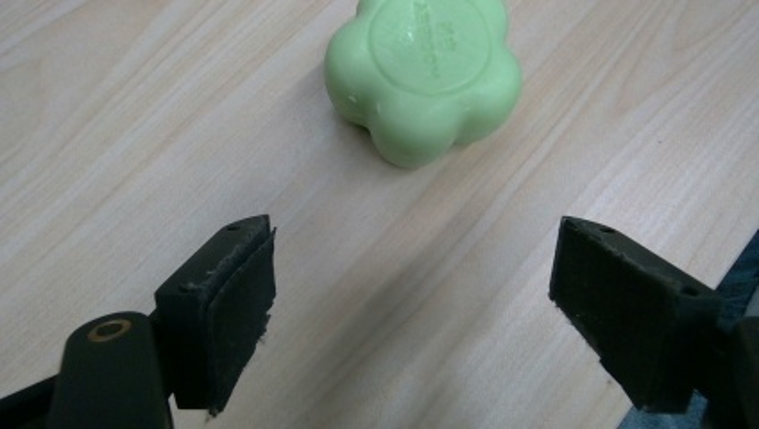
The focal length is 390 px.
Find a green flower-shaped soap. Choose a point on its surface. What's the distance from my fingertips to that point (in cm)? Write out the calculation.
Where the fingertips would meet: at (412, 240), depth ≈ 11.4 cm
Green flower-shaped soap: at (423, 72), depth ≈ 11.8 cm
Forward = object depth - fingertip depth = 11.8 - 11.4 = 0.4 cm
Right of the fingertips ≈ 0.4 cm
Down from the fingertips ≈ -5.1 cm
Distance = √(forward² + right² + down²) = √(0.4² + 0.4² + (-5.1)²) = 5.1 cm
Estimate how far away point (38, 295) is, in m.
0.14
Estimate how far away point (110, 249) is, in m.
0.14
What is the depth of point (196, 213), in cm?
14.3
